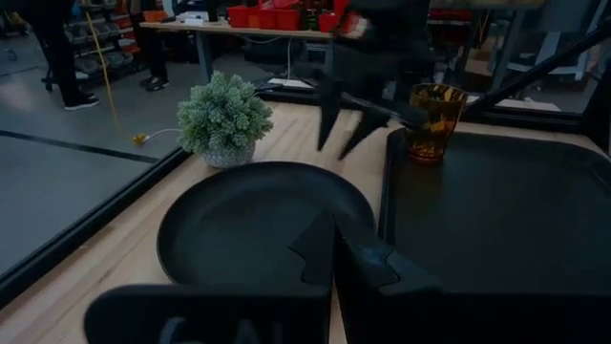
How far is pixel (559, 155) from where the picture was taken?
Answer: 53.2 centimetres
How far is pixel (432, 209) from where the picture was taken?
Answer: 41.6 centimetres
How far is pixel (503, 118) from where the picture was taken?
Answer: 64.3 centimetres
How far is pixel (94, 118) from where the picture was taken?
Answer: 287.3 centimetres
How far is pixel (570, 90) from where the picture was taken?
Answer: 226.6 centimetres
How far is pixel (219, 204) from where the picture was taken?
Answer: 42.5 centimetres
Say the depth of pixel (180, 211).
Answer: 39.2 centimetres
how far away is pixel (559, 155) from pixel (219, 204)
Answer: 57.6 centimetres
